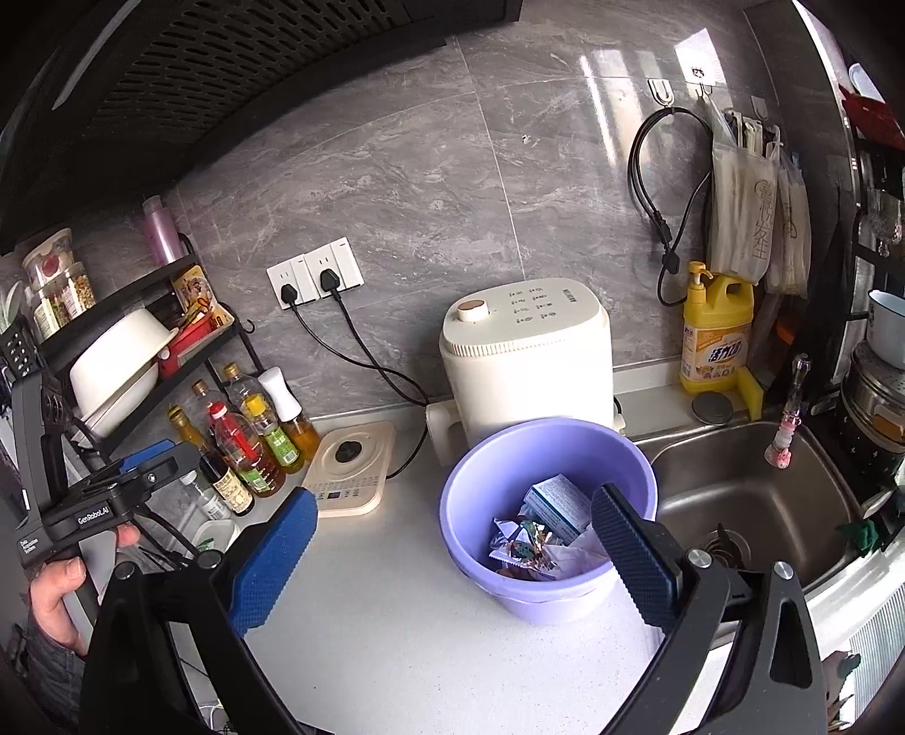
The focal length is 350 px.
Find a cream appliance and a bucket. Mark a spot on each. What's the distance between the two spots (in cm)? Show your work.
Cream appliance: at (526, 350), depth ≈ 33.4 cm
Bucket: at (488, 485), depth ≈ 36.1 cm
Gap in the image plane ≈ 14.5 cm
Depth gap = 36.1 − 33.4 = 2.7 cm
Total distance = √(gap in the image plane² + depth gap²) = √(14.5² + 2.7²) = 14.7 cm
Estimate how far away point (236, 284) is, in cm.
56.0
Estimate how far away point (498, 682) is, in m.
0.265
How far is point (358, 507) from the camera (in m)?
0.505
